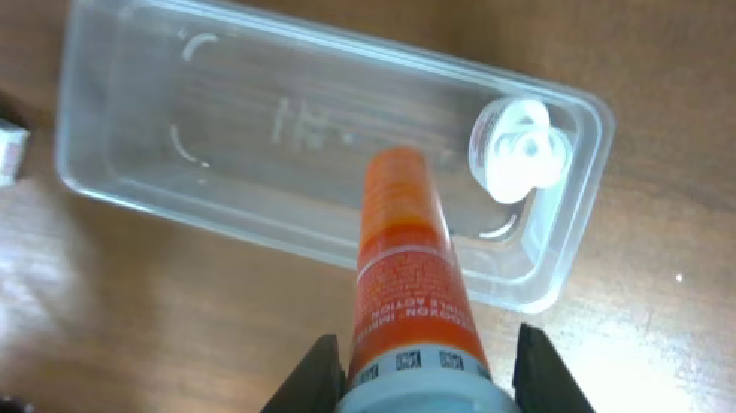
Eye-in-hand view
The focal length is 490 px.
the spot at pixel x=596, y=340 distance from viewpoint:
15.3 inches
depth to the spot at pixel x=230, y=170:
15.8 inches
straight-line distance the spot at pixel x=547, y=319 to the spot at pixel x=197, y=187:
12.1 inches
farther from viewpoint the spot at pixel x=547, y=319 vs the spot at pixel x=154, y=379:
the spot at pixel x=154, y=379
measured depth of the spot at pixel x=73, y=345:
18.1 inches
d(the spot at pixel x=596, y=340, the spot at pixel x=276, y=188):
11.4 inches
